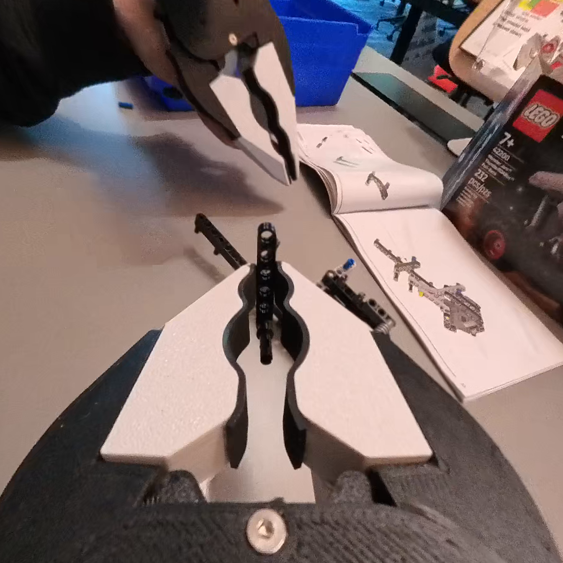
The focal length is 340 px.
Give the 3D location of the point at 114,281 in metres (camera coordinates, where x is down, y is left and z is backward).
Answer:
(0.001, 0.118, -0.231)

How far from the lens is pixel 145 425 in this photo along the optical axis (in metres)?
0.07

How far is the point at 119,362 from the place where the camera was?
8.1 cm

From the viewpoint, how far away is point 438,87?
2.82 metres

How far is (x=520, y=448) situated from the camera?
0.22 metres

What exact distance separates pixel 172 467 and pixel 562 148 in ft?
1.16

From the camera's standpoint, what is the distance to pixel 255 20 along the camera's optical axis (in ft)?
0.82

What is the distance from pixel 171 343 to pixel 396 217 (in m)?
0.32

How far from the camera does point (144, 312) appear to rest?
8.65 inches

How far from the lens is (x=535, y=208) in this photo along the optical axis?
1.001 feet

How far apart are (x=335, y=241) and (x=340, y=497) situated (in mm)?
273

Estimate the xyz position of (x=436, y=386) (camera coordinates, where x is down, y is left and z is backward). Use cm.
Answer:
(2.5, -3.5, -7.9)

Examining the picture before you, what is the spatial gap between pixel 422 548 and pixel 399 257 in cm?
29.1

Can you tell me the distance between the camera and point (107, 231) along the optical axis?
0.26 m

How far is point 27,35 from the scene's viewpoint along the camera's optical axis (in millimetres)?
251

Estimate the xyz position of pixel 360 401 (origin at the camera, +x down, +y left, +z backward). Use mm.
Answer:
(27, -17, -74)

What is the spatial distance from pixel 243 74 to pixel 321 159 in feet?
0.49
